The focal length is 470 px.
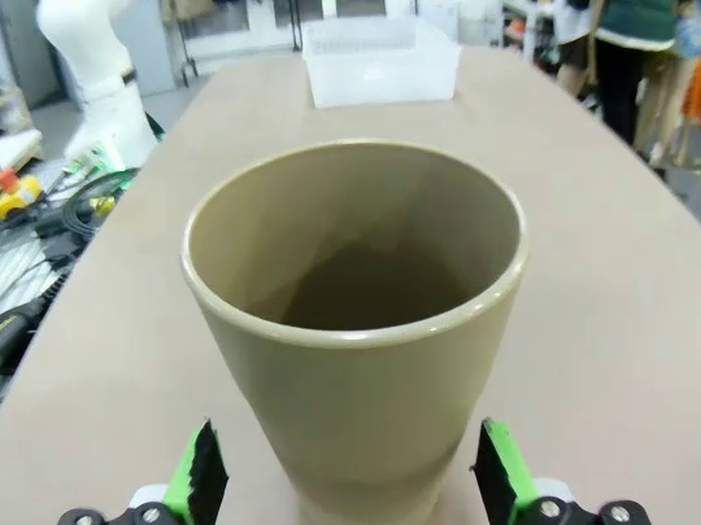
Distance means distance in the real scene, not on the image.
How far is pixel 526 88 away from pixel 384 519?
2.220 ft

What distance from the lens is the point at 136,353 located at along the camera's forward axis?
29.3cm

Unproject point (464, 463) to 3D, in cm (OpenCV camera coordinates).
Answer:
(5.9, 10.2, 22.2)

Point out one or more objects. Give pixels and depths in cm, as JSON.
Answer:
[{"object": "cup", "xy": [356, 354], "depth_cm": 8.1}]

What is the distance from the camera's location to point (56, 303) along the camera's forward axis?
1.105 feet

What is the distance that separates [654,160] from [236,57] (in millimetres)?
3176

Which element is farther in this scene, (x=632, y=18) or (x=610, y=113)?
(x=610, y=113)

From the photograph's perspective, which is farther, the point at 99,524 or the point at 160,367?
the point at 160,367

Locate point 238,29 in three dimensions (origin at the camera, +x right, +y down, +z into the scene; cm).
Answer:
(-90.3, -191.5, 346.1)

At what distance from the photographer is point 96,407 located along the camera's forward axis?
25.8 centimetres

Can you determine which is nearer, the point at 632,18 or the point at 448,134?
the point at 448,134

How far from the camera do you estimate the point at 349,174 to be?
152mm

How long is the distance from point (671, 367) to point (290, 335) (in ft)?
0.930

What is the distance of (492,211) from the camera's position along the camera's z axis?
0.407ft

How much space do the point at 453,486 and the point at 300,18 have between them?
388.4 cm

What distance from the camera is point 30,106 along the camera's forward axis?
3.747 metres

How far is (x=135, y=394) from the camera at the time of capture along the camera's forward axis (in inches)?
10.45

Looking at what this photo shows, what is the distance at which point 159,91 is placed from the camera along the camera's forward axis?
11.549 ft
